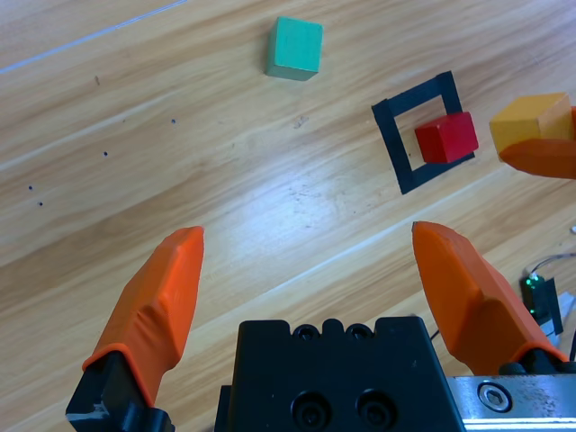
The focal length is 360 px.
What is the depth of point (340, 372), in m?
0.067
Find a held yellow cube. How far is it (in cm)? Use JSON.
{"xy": [530, 122], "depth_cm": 26.1}
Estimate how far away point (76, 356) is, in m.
0.341
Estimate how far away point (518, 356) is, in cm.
8.2
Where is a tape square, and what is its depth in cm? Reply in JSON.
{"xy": [391, 135], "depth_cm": 38.0}
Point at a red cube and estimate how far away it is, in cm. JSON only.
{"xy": [445, 137], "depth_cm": 35.0}
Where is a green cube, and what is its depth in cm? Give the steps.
Pixel: (296, 49)
Edge pixels: (290, 78), (298, 19)
Size in the image = √((298 − 290)² + (78 − 19)²) = 60 px
True size ≈ 4.9 cm
Distance from the camera = focal length × true size ÷ size in the image = 360 × 4.9 ÷ 60 = 29.4 cm
